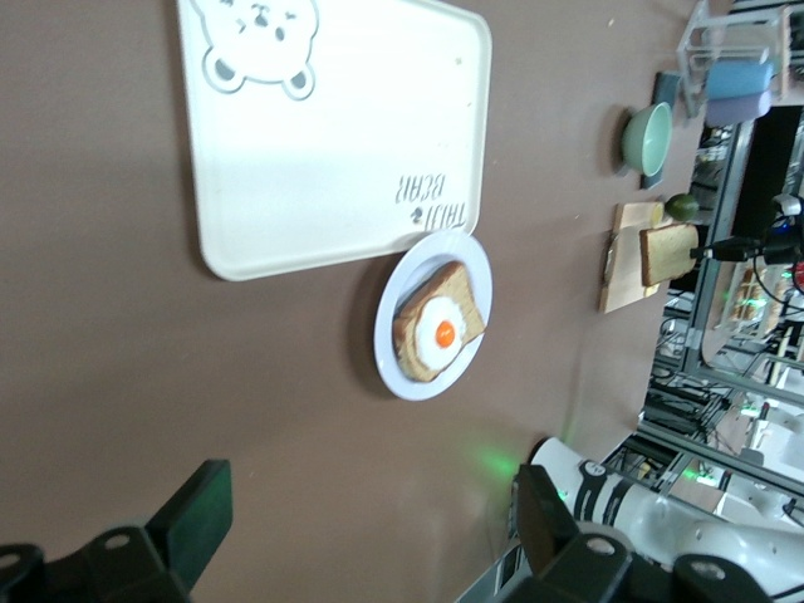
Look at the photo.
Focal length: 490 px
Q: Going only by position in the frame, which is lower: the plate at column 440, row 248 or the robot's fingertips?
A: In the frame, the robot's fingertips appear lower than the plate at column 440, row 248.
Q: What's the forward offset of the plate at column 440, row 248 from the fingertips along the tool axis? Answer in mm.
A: The plate at column 440, row 248 is 435 mm ahead.
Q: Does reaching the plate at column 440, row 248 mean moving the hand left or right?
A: Right, no doubt.
